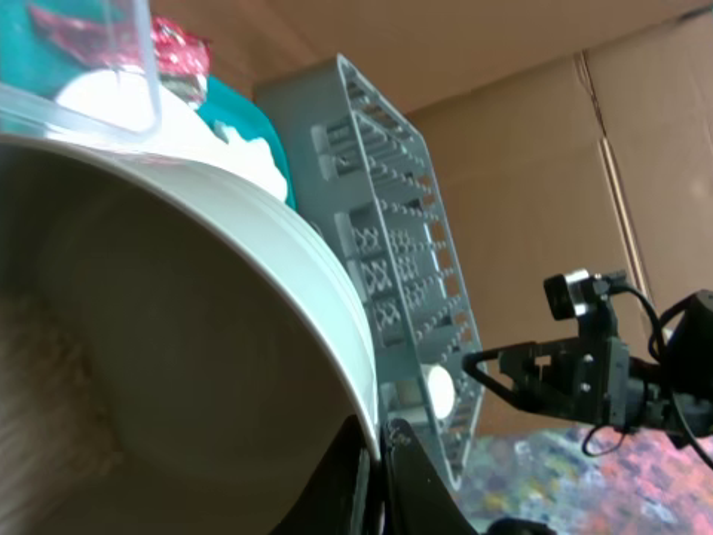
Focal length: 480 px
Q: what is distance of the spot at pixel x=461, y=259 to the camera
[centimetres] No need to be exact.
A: 111
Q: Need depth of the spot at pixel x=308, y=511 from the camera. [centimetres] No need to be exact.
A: 6
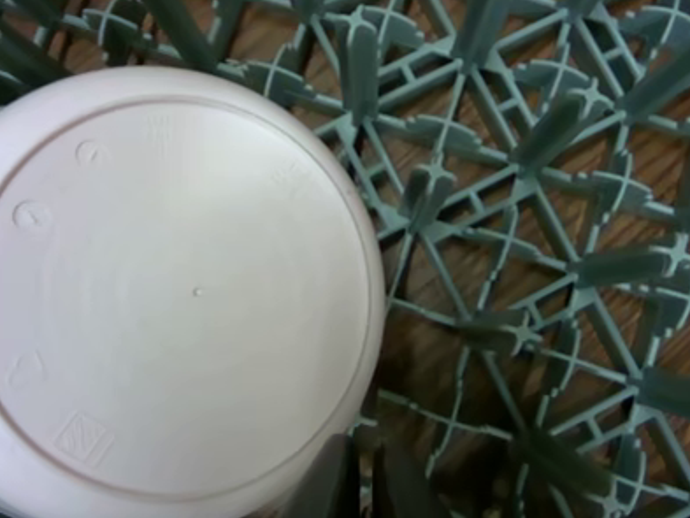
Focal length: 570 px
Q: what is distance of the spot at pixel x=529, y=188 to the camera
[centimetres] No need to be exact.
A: 24
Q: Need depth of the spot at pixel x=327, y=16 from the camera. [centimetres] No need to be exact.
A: 25
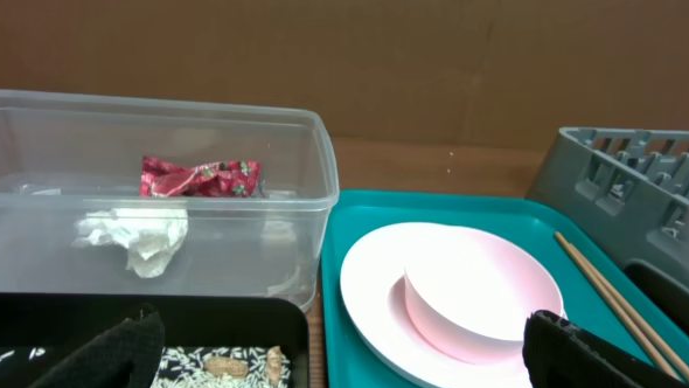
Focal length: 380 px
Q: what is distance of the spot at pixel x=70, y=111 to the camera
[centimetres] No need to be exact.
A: 36
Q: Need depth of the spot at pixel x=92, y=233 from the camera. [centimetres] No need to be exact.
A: 24
